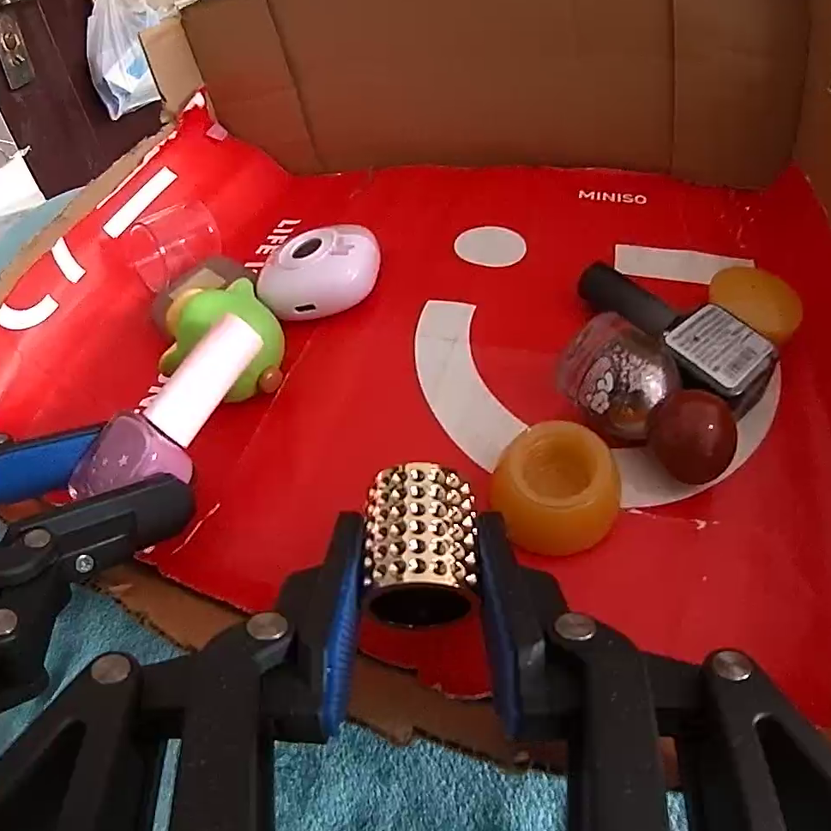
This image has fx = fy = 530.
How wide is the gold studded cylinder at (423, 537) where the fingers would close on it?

2.2cm wide.

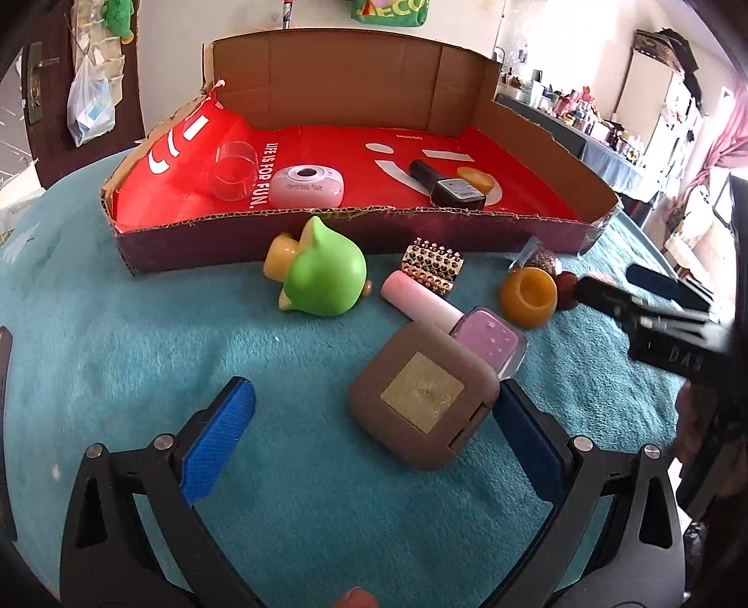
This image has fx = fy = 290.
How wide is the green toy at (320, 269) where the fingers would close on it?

3.9cm wide.

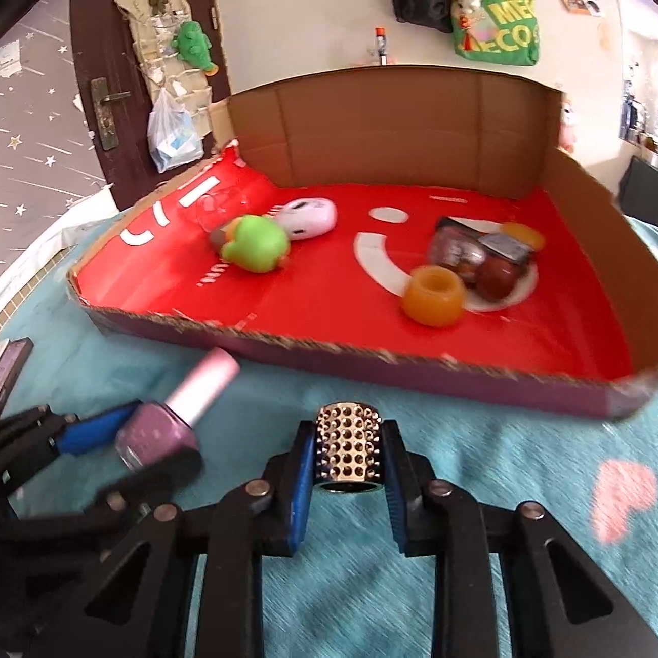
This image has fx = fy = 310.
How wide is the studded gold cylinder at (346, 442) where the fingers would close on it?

2.2cm wide.

